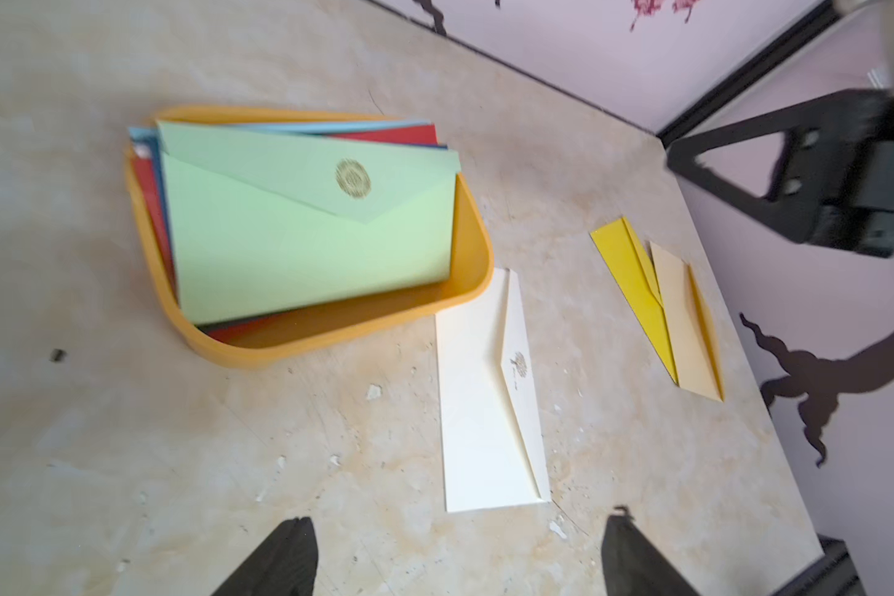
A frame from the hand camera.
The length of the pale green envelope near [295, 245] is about 21.1 cm.
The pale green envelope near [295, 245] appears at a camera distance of 27.2 cm.
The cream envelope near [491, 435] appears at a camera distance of 36.8 cm.
